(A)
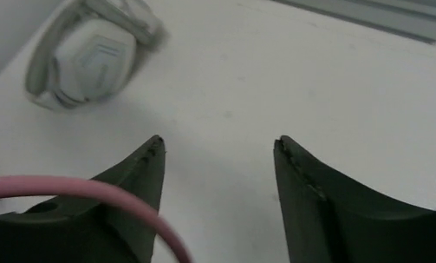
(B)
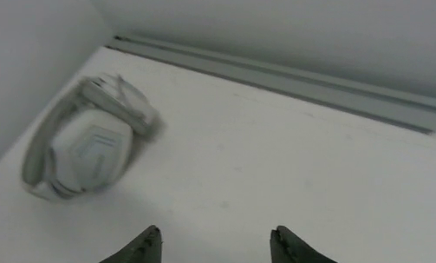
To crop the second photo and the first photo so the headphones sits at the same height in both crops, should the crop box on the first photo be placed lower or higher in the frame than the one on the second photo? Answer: higher
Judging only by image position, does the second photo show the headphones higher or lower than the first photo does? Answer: lower
